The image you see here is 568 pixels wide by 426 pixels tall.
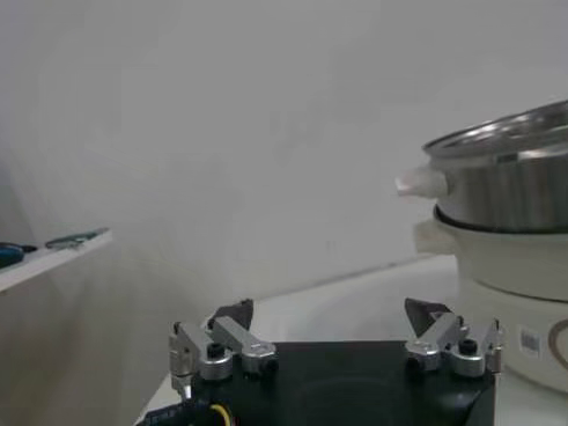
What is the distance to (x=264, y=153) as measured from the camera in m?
0.69

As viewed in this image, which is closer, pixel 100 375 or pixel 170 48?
pixel 170 48

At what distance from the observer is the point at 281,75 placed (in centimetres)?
65.7

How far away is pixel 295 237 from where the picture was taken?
27.82 inches

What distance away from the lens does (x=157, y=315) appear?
2.534 feet

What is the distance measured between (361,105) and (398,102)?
63 mm

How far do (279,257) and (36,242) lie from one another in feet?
1.58

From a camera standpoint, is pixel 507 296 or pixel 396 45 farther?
pixel 396 45

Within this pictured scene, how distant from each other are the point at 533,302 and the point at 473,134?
0.767 feet

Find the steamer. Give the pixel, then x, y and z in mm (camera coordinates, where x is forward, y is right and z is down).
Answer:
(561, 185), at (248, 192, -19)

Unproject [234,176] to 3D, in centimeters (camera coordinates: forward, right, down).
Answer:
(70.1, -8.9, -6.6)

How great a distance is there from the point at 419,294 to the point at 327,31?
1.476ft

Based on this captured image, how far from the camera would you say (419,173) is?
36.7 centimetres

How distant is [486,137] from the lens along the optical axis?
448 mm

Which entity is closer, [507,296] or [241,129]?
[507,296]

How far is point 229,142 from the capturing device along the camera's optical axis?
69.0 centimetres

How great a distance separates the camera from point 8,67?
2.359 feet

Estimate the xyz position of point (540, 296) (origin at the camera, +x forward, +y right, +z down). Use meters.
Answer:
(0.283, 0.203, 0.066)
